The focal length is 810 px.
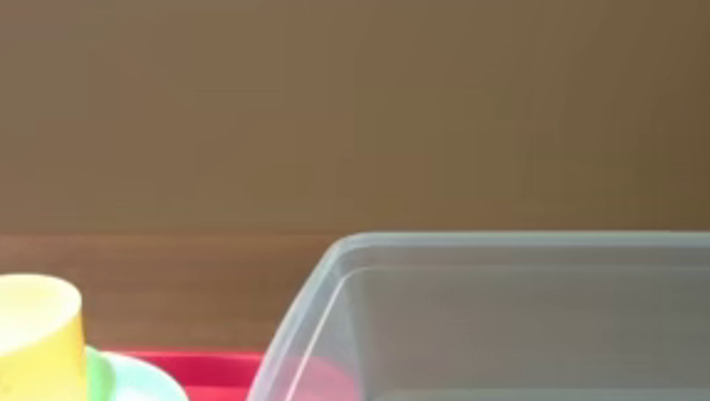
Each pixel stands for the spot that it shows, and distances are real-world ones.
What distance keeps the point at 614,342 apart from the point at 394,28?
0.291m

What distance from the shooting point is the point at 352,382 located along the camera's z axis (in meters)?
0.379

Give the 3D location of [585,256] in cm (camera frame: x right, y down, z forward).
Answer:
(10.6, 2.5, 35.8)

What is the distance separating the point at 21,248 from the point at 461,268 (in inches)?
16.78

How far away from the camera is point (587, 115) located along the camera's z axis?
1.876 ft

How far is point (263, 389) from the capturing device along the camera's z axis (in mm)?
271

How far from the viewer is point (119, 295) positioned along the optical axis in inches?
22.84

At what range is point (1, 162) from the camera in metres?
0.677

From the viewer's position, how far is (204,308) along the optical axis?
54.9 cm

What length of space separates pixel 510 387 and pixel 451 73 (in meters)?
0.260

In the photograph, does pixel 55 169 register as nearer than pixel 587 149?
No

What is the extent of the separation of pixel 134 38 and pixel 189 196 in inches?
4.86

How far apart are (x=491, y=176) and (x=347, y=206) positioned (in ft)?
0.375

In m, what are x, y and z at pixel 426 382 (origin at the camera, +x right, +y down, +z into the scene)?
(0.037, 0.092, 0.403)

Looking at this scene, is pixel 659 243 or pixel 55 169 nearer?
pixel 659 243

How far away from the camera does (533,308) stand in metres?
0.375

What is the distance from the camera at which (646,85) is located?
0.555 meters

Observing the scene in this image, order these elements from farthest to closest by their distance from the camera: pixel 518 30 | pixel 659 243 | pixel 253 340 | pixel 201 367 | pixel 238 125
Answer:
pixel 238 125, pixel 518 30, pixel 253 340, pixel 201 367, pixel 659 243

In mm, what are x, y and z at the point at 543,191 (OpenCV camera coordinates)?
(144, -7, 602)

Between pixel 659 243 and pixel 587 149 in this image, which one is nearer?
pixel 659 243

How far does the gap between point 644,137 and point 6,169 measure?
489mm

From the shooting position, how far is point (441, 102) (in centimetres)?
59.0

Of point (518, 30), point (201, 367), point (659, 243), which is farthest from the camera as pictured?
point (518, 30)
